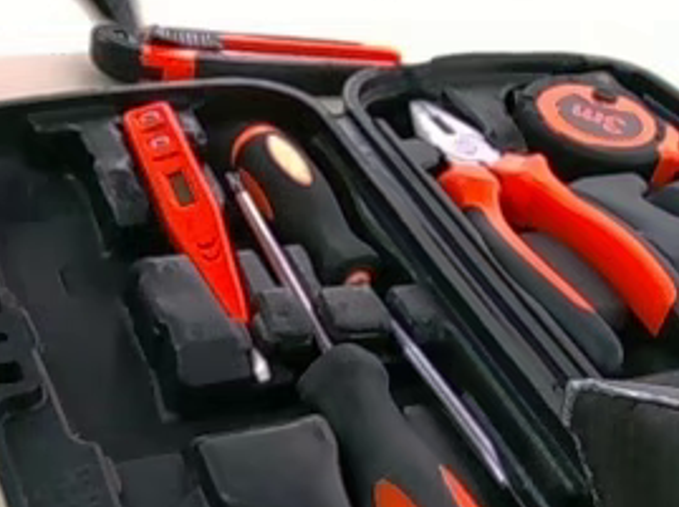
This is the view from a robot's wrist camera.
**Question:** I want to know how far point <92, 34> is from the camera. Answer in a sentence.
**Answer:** It's about 43 centimetres away.

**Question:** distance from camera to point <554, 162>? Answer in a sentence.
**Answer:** Point <554, 162> sits about 38 centimetres away.

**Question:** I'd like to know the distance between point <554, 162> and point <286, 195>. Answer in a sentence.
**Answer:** I get 11 centimetres.

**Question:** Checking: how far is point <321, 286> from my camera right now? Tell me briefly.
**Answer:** 31 centimetres, roughly.

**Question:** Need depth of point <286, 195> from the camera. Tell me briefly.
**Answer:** Looks like 33 centimetres.

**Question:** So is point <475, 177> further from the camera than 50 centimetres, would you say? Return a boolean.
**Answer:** false

